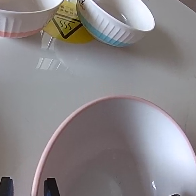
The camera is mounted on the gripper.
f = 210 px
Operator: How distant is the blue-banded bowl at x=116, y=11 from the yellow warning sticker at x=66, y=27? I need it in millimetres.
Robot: Straight line: 96 mm.
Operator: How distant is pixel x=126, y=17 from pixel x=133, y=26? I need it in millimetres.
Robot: Straight line: 20 mm.
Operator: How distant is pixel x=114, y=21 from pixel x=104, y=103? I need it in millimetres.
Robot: Straight line: 132 mm.
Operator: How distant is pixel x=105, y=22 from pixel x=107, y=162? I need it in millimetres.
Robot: Straight line: 161 mm.
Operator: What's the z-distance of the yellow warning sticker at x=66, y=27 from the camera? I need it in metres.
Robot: Looks like 0.282 m.
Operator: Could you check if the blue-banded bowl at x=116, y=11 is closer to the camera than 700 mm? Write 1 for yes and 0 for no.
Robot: 1
